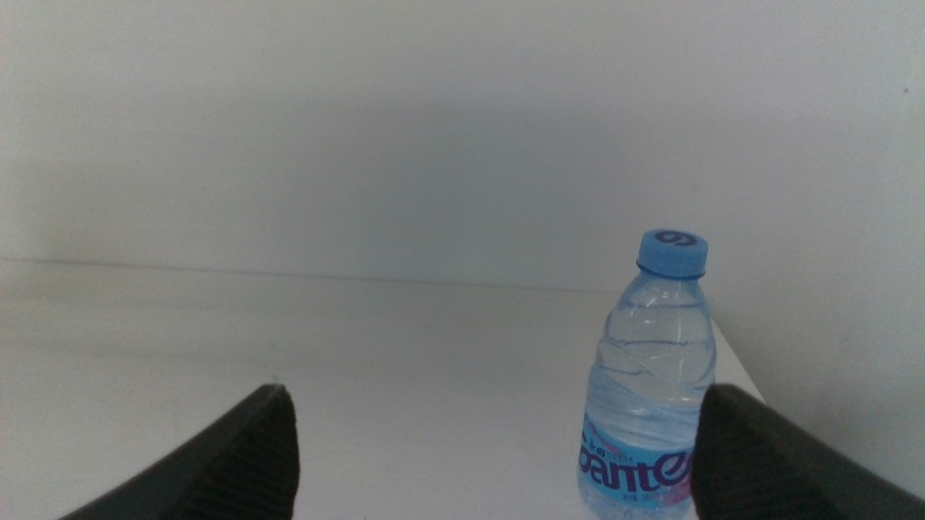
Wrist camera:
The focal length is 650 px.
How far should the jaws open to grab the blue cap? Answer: Around 3.0 centimeters.
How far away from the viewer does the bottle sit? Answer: Around 32.5 centimeters.
